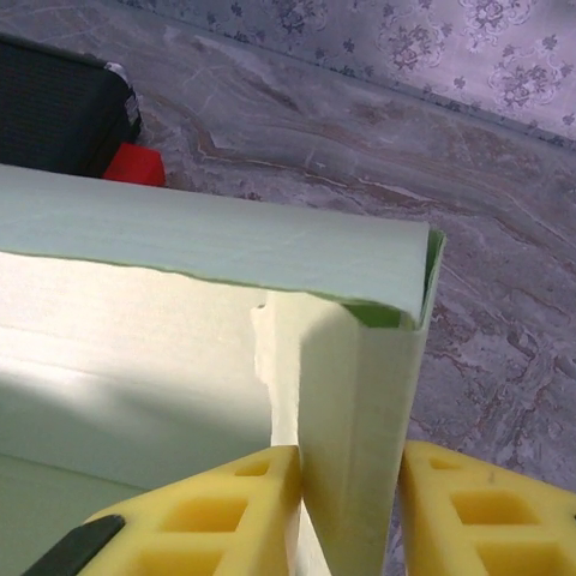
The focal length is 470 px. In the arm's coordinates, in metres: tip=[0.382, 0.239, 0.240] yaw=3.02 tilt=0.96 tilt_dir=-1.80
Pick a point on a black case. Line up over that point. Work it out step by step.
Black case: pixel (47, 108)
Where the gripper would land: (348, 465)
Error right in the picture ≈ -0.177 m
Error up in the picture ≈ 0.241 m
Picture right, in the arm's axes = (cos(yaw), sin(yaw)) = (cos(3.02), sin(3.02)) = (-0.993, 0.121)
Picture up, in the arm's axes = (-sin(yaw), cos(yaw)) = (-0.121, -0.993)
Move = error right · picture right + error up · picture up = -0.177 · (-0.993, 0.121) + 0.241 · (-0.121, -0.993) = (0.147, -0.261) m
Target = tip + move = (0.382, 0.239) + (0.147, -0.261) = (0.529, -0.022) m
Distance to move = √(0.147² + (-0.261)²) = 0.300 m
Lined up before moving (within 0.02 m)? 0.300 ≥ 0.02, so no
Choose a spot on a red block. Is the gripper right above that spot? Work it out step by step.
Red block: pixel (138, 165)
Where the gripper would land: (348, 465)
Error right in the picture ≈ -0.125 m
Error up in the picture ≈ 0.235 m
Picture right, in the arm's axes = (cos(yaw), sin(yaw)) = (cos(3.02), sin(3.02)) = (-0.993, 0.121)
Picture up, in the arm's axes = (-sin(yaw), cos(yaw)) = (-0.121, -0.993)
Move = error right · picture right + error up · picture up = -0.125 · (-0.993, 0.121) + 0.235 · (-0.121, -0.993) = (0.096, -0.248) m
Target = tip + move = (0.382, 0.239) + (0.096, -0.248) = (0.478, -0.009) m
Distance to move = √(0.096² + (-0.248)²) = 0.266 m
Lined up (within 0.02 m)? 0.266 ≥ 0.02, so no
